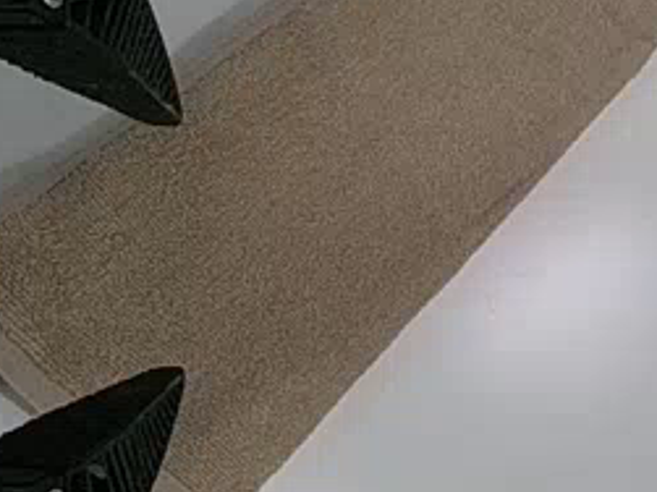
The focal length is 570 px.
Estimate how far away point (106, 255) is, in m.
0.235
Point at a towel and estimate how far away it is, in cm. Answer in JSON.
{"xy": [359, 179], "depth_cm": 29.0}
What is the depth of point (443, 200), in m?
0.315
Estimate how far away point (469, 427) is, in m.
0.347
